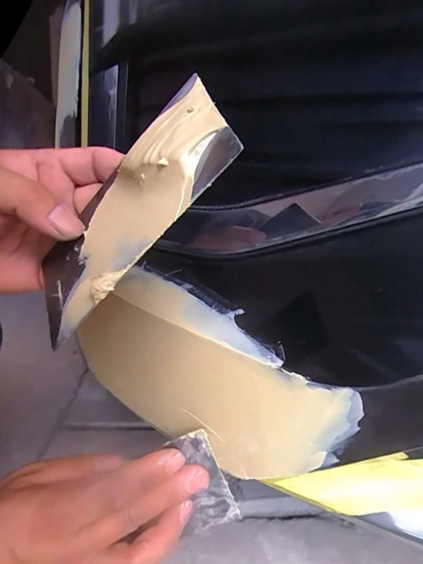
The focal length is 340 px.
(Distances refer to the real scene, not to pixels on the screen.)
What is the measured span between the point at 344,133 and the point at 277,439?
0.631 ft

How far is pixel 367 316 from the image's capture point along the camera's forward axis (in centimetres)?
18.2

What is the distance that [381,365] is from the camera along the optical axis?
16.6 cm

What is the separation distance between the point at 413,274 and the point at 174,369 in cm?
15.9

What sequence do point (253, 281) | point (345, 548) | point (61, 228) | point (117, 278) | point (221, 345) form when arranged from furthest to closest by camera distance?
point (345, 548)
point (253, 281)
point (221, 345)
point (61, 228)
point (117, 278)

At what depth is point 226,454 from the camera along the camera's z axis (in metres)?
0.22

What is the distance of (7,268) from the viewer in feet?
0.66

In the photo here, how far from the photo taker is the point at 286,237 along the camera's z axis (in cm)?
23.5

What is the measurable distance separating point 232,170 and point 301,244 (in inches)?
3.46

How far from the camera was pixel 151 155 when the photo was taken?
0.500ft

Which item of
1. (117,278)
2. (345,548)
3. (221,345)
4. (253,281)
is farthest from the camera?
(345,548)

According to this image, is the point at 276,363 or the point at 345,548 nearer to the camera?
the point at 276,363

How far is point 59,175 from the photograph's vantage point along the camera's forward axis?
19.6 centimetres

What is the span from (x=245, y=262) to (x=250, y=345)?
0.224 ft

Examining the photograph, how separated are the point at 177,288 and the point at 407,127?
178mm

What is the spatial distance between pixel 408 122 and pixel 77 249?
206mm

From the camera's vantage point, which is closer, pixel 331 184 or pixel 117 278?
pixel 117 278

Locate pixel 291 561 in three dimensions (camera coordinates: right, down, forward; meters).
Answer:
(0.117, 0.407, 0.499)

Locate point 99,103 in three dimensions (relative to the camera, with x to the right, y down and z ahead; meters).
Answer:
(-0.104, -0.166, 0.317)

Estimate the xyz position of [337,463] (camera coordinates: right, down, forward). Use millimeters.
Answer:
(68, 98, 184)

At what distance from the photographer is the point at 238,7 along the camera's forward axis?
0.743 ft

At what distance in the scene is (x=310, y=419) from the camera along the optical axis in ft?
0.59

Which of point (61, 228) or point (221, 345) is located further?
point (221, 345)
